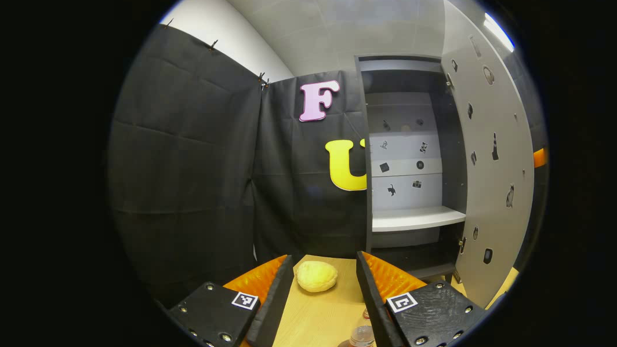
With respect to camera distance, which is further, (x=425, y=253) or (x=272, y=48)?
(x=272, y=48)

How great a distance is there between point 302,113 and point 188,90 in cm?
74.7

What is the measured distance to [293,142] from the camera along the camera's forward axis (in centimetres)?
112.0

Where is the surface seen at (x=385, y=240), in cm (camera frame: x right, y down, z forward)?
(33.1, 34.0, 71.7)

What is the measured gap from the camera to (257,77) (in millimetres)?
1354

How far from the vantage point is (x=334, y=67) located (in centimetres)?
258.6

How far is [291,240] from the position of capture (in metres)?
1.064

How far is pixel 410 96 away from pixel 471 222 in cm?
67.3

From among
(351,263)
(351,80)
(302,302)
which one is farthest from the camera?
(351,80)

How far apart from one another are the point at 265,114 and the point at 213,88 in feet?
1.515

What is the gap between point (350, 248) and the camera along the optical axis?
36.33 inches

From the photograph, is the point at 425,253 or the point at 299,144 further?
the point at 299,144

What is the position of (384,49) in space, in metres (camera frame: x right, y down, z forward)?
(1.058, -2.065, 1.946)

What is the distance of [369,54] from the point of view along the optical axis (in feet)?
1.594

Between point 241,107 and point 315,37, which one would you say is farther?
point 315,37

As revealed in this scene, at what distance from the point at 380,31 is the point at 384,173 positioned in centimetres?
240.9

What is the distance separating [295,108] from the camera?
3.859ft

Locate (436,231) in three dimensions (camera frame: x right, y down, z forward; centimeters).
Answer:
(55.7, 30.3, 63.7)

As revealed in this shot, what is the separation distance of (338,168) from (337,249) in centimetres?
52.4

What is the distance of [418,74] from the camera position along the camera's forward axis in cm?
47.4

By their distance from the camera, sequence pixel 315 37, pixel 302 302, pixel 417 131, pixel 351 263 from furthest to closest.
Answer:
pixel 315 37
pixel 351 263
pixel 417 131
pixel 302 302

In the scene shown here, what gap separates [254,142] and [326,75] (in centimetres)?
75.8

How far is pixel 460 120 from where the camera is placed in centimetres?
41.3
